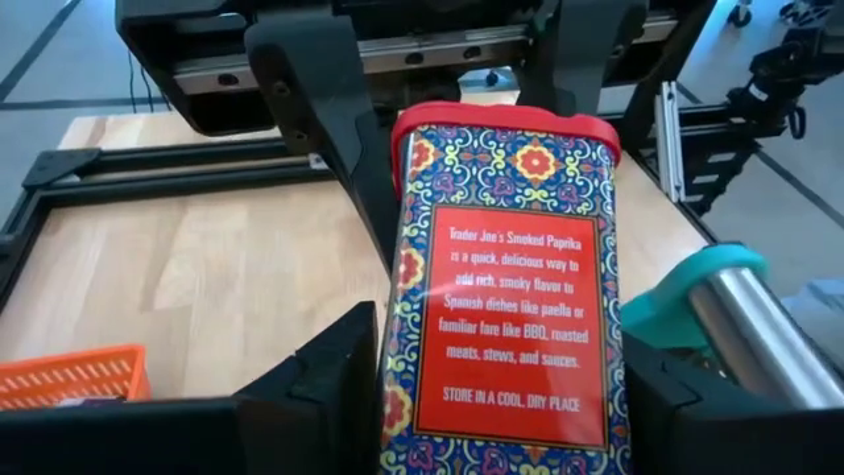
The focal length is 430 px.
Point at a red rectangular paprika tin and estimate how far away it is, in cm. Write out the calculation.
Position in the image: (503, 367)
Edge pixels: (391, 287), (617, 290)
Apparent span = sqrt((617 - 391)^2 + (290 - 287)^2) = 226 px
Real span: about 3.8 cm
Distance = focal length * real span / apparent span = 430 * 3.8 / 226 = 7.2 cm
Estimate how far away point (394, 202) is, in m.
0.113
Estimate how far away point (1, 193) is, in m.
1.554
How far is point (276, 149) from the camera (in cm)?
51.8
